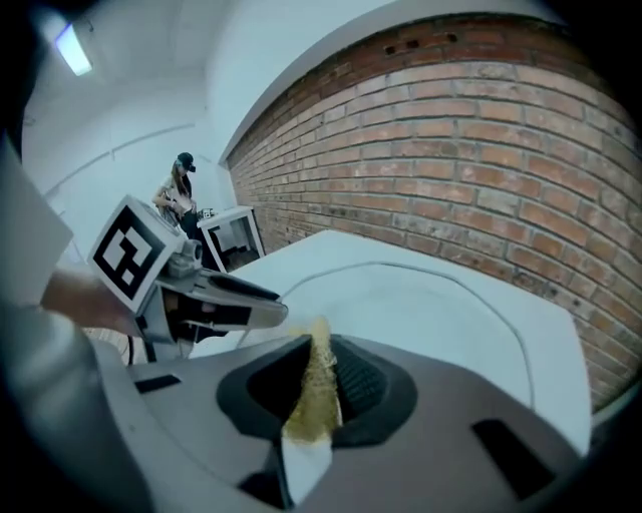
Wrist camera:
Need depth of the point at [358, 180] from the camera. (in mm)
524 mm

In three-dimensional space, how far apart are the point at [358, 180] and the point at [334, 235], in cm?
23.3 cm

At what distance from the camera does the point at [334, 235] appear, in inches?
20.6 in

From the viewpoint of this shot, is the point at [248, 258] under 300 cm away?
yes

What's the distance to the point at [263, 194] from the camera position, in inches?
46.4 in

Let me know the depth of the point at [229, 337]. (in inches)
8.2 in

